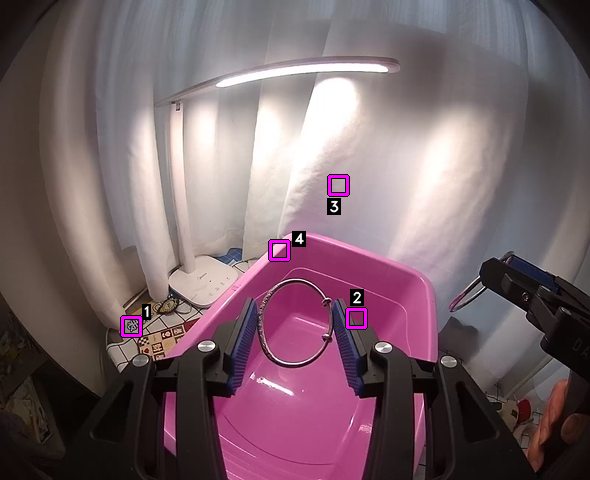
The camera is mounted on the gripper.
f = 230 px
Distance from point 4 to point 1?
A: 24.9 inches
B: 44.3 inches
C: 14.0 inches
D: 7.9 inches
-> C: 14.0 inches
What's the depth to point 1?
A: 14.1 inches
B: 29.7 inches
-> A: 14.1 inches
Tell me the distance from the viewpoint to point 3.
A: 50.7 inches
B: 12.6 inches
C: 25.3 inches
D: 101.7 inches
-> B: 12.6 inches
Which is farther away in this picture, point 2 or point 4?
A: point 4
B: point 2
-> B: point 2
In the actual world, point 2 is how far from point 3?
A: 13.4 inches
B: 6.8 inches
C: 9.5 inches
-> C: 9.5 inches
